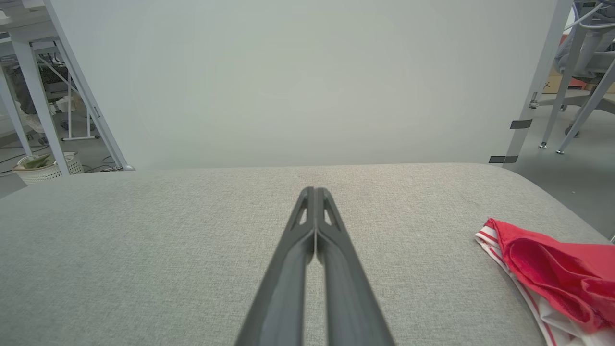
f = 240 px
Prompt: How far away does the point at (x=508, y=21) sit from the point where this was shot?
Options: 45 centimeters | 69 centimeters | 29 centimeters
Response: 45 centimeters

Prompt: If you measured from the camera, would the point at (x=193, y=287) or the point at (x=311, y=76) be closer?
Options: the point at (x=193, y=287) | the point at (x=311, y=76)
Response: the point at (x=193, y=287)

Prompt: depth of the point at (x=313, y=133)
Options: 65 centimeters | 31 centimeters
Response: 65 centimeters

